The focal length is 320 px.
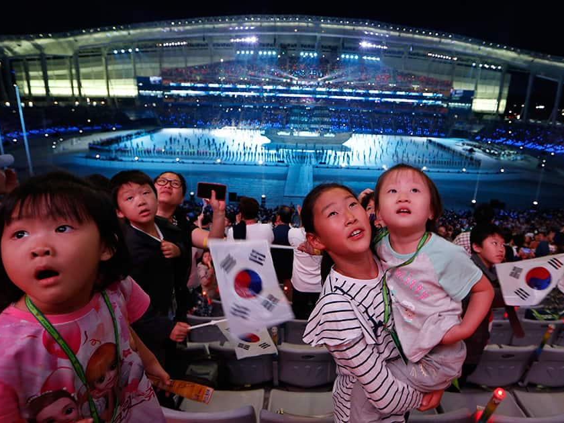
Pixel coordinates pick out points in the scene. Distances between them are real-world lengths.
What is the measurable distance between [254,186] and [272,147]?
6.44 metres

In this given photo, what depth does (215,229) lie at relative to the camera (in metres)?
1.87

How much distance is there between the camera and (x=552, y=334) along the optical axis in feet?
9.59

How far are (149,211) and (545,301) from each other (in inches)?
202

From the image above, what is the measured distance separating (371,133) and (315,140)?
6978mm

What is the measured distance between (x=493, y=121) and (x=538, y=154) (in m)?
7.27

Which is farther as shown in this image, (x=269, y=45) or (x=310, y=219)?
(x=269, y=45)

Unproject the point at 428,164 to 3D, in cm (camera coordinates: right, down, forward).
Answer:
(838, -267, 1845)

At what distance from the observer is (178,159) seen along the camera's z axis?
56.2 ft

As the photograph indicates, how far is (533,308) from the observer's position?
3.60 metres

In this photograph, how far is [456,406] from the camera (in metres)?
2.03

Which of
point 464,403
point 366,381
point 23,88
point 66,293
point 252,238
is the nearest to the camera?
point 66,293

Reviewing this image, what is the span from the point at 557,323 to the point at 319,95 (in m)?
26.5

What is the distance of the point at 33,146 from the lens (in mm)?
18164

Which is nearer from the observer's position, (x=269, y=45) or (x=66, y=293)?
(x=66, y=293)

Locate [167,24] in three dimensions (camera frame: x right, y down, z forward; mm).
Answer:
(-8039, -13125, 22237)

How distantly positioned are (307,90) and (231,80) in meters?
6.37

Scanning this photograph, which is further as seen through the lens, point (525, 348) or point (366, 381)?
point (525, 348)

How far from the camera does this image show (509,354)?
2.28 metres

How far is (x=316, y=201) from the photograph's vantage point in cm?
111

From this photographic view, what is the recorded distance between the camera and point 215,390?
2.11 meters

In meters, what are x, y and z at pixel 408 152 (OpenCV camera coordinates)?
(8.33, -3.87, 21.21)

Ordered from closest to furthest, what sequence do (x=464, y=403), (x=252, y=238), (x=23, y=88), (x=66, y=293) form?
(x=66, y=293) → (x=464, y=403) → (x=252, y=238) → (x=23, y=88)
